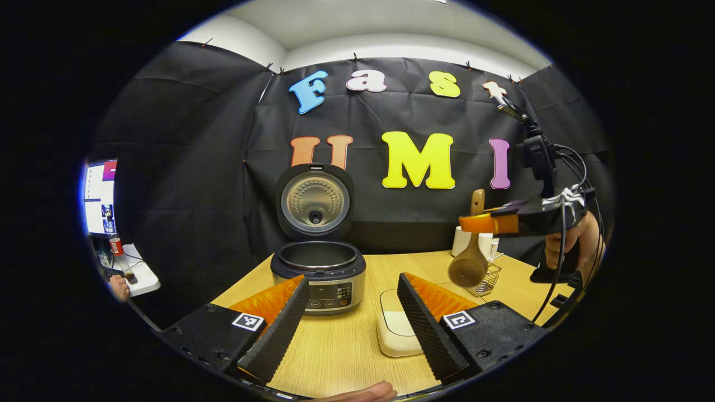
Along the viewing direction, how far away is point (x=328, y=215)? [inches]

20

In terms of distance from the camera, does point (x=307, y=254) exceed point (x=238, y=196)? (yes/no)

No

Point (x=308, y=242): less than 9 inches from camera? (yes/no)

No

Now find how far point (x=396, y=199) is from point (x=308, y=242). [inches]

17

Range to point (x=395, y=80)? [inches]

28

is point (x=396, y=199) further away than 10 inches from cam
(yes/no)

Yes

